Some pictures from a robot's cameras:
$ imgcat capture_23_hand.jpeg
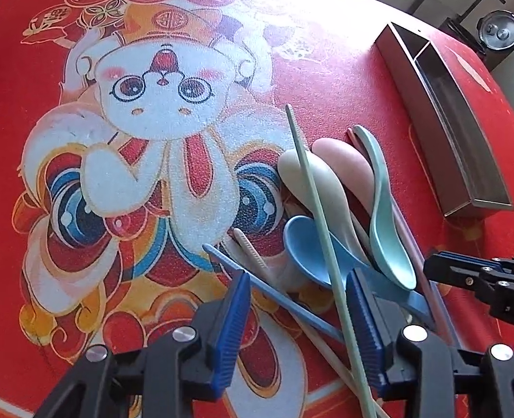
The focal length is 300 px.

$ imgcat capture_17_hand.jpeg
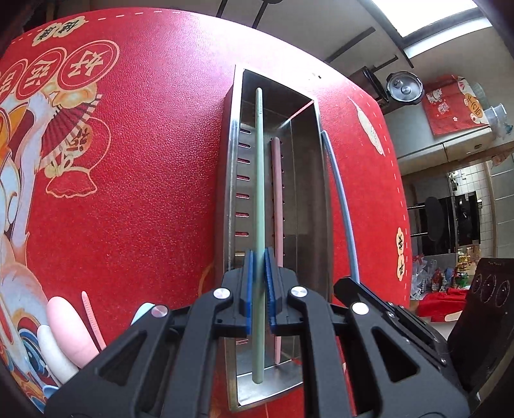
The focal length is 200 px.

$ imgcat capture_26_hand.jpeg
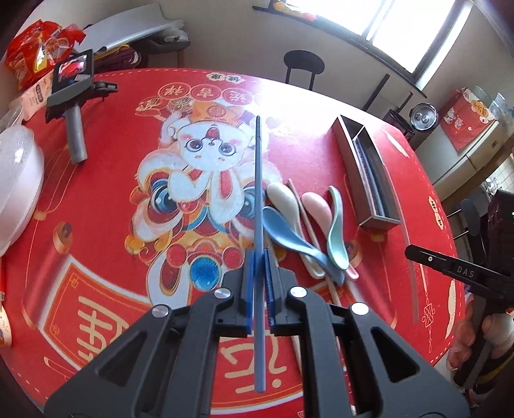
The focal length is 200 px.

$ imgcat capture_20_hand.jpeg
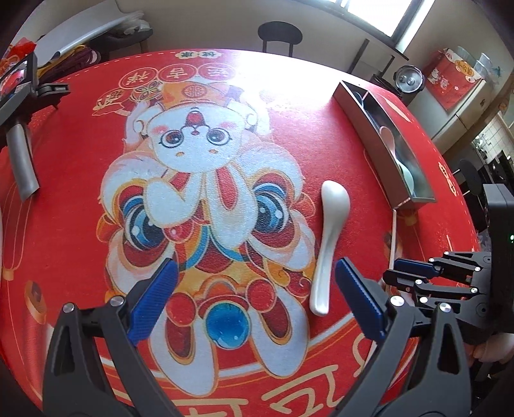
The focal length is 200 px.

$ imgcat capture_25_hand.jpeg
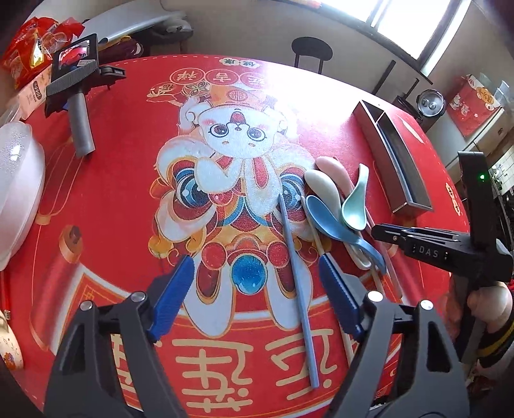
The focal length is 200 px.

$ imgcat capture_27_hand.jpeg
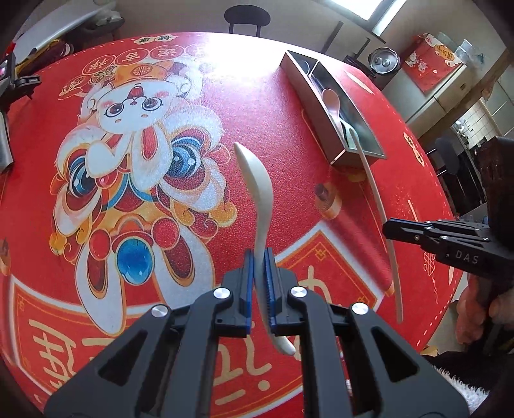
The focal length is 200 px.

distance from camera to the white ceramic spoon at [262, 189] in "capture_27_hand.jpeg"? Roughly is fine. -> 0.12 m
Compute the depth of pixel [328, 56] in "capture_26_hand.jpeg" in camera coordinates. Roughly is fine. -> 0.95 m
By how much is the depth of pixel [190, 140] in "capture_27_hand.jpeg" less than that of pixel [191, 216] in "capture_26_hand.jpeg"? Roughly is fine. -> 0.04 m
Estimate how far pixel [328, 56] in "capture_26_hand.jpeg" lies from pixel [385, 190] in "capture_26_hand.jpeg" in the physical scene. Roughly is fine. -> 1.13 m
